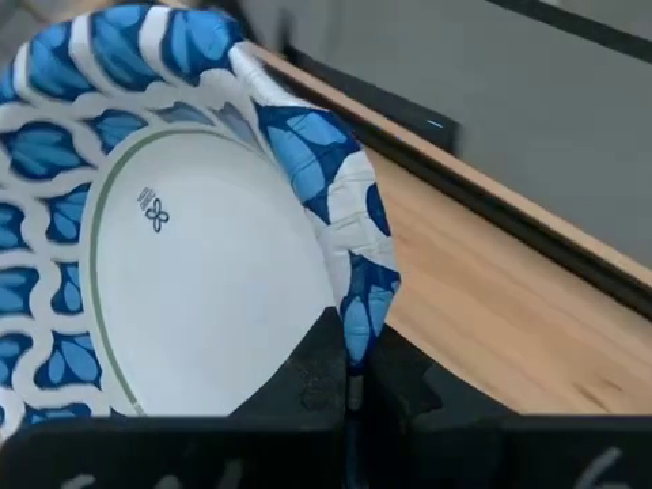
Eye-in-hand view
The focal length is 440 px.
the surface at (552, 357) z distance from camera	39 centimeters
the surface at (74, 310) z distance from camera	18 centimeters
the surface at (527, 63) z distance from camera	155 centimeters
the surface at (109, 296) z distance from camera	18 centimeters
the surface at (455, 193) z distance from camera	45 centimeters
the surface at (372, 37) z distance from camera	170 centimeters
